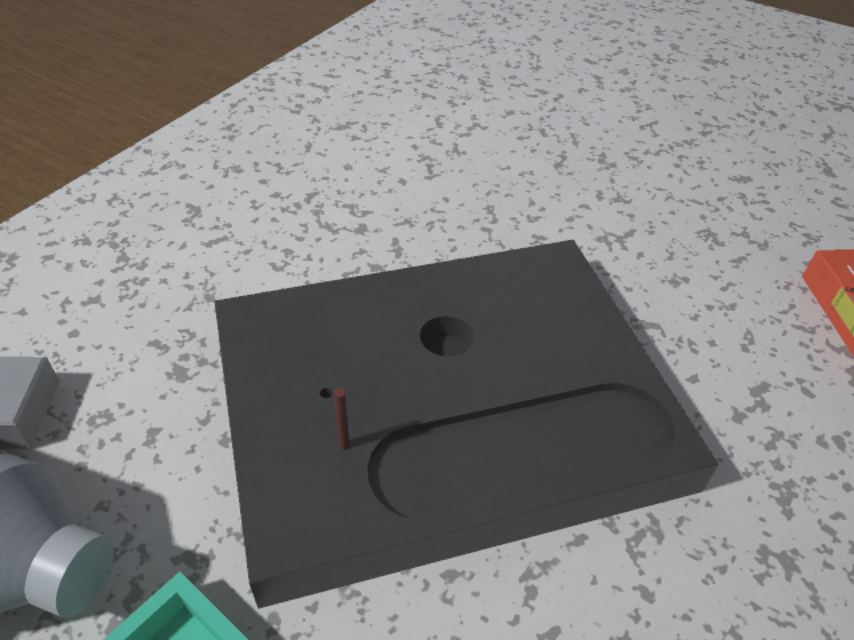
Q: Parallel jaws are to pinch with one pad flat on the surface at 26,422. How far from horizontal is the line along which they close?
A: Approx. 1°
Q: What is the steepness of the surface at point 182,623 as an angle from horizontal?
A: Approx. 0°
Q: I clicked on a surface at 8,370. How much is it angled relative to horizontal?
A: Approx. 0°
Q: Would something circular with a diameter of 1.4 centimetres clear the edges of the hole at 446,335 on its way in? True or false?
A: True
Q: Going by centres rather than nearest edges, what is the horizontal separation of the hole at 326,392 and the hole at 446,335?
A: Approx. 6.8 centimetres
